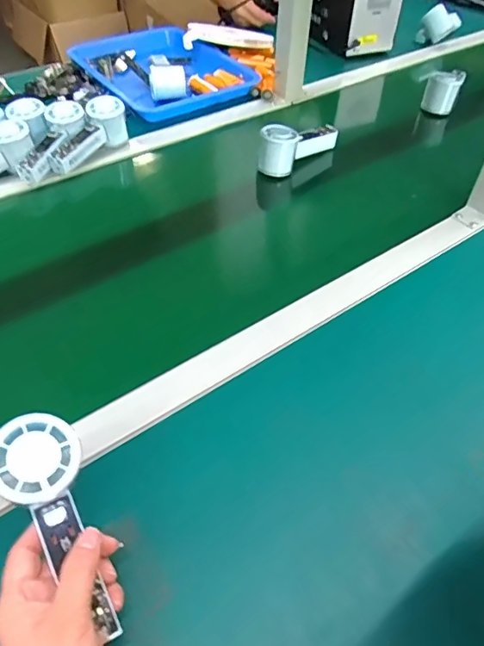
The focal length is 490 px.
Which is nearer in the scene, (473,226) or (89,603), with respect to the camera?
(89,603)

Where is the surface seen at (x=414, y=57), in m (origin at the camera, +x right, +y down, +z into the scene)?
(0.382, -0.588, 1.077)

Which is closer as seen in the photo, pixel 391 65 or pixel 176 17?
pixel 391 65

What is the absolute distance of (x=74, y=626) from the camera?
0.284 metres

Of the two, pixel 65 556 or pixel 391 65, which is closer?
pixel 65 556

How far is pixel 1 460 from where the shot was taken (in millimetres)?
317

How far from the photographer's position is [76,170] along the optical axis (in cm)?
74.3

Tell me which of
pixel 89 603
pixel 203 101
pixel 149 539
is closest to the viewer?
pixel 89 603

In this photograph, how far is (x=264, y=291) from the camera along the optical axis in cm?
129.2

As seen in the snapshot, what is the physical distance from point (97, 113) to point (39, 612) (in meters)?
0.674

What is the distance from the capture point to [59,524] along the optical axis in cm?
32.1

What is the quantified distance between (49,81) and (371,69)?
66.6 cm

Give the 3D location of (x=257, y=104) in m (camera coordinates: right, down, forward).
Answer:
(0.027, -0.398, 0.886)

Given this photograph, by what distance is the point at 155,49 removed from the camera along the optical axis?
3.354 feet

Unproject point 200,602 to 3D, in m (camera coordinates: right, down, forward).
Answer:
(-0.030, 0.204, 0.355)

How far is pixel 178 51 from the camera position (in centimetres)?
100.7

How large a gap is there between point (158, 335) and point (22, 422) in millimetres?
961

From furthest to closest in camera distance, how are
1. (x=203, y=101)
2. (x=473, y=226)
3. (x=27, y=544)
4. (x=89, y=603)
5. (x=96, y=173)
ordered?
(x=203, y=101)
(x=96, y=173)
(x=473, y=226)
(x=27, y=544)
(x=89, y=603)

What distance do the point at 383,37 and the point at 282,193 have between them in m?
0.518

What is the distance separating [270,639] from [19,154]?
2.260 feet

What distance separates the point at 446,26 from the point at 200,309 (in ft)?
2.860

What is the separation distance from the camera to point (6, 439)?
1.059 feet

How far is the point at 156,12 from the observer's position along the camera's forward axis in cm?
229.4
